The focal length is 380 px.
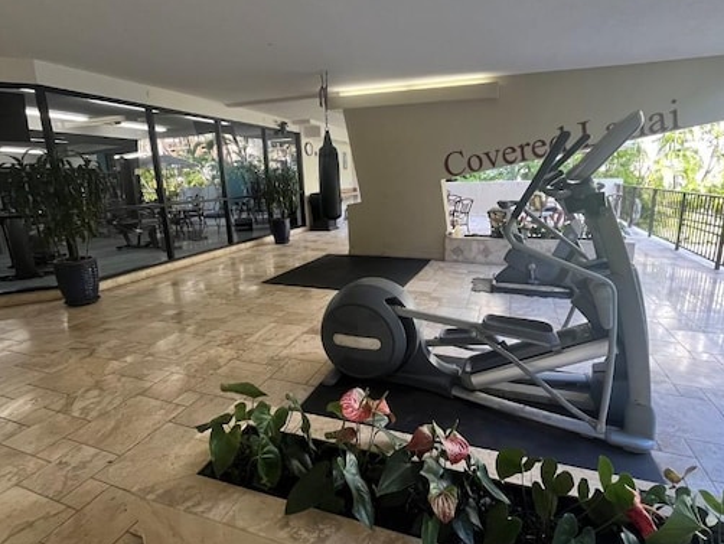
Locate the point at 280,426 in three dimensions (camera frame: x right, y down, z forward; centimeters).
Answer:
(-28, 53, 135)

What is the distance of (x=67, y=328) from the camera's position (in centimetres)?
397

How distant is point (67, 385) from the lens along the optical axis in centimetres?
283

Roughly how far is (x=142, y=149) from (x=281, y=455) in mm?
6101

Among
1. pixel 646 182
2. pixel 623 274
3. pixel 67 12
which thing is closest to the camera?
pixel 623 274

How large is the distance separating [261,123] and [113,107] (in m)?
3.20

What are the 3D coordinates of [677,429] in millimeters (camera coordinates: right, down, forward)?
(1721, 852, 2024)

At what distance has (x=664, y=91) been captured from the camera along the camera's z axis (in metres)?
4.38

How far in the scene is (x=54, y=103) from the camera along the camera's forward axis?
4856mm

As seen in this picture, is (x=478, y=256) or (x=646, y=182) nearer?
(x=478, y=256)

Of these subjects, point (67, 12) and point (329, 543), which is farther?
point (67, 12)

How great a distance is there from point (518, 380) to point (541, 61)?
3.86 metres

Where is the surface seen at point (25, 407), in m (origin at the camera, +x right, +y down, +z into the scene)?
(-2.15, 0.86, 2.60)

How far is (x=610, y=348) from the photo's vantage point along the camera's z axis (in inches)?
70.6

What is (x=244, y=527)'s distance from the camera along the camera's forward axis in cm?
112

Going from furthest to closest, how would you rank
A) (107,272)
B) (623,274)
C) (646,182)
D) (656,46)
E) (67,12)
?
1. (646,182)
2. (107,272)
3. (656,46)
4. (67,12)
5. (623,274)

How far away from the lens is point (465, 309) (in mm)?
3825

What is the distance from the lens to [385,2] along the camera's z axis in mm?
2776

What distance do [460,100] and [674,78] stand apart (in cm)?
251

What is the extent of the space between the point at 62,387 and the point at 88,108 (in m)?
4.21

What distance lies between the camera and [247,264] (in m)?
6.44

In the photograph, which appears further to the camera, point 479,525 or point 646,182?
point 646,182

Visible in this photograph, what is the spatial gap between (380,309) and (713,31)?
416cm
